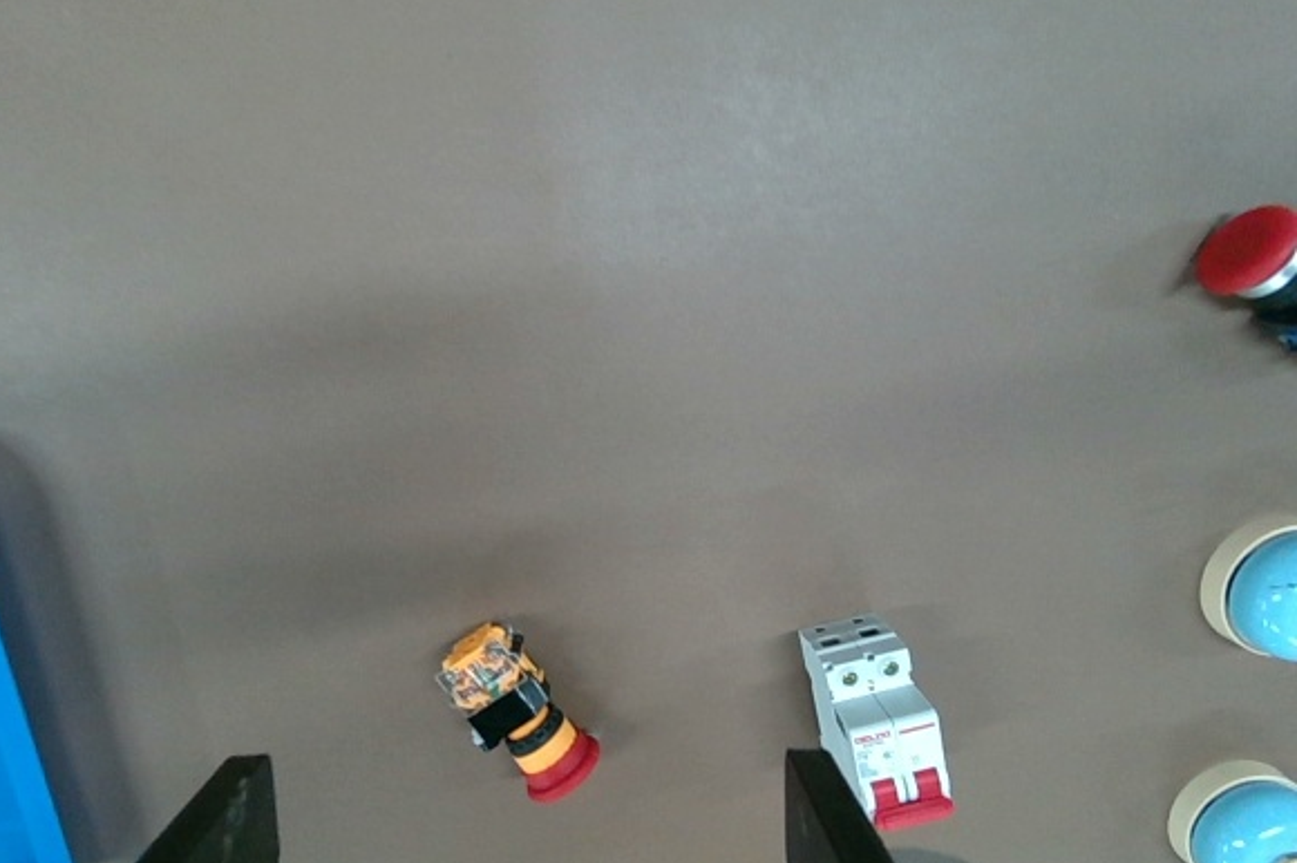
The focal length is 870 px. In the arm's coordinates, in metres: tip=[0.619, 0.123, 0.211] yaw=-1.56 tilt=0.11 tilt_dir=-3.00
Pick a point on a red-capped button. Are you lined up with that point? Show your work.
Red-capped button: pixel (1255, 242)
Where the gripper would land: (548, 480)
Gap right in the picture ≈ 0.281 m
Gap up in the picture ≈ 0.098 m
Picture right, in the arm's axes = (cos(yaw), sin(yaw)) = (cos(-1.56), sin(-1.56)) = (0.011, -1.000)
Picture up, in the arm's axes = (-sin(yaw), cos(yaw)) = (1.000, 0.011)
Move = gap right * picture right + gap up * picture up = 0.281 * (0.011, -1.000) + 0.098 * (1.000, 0.011) = (0.101, -0.280) m
Target = tip + move = (0.619, 0.123) + (0.101, -0.280) = (0.720, -0.157) m
Distance to move = sqrt(0.101^2 + (-0.280)^2) = 0.298 m
Lined up (within 0.02 m)? 0.298 >= 0.02, so no
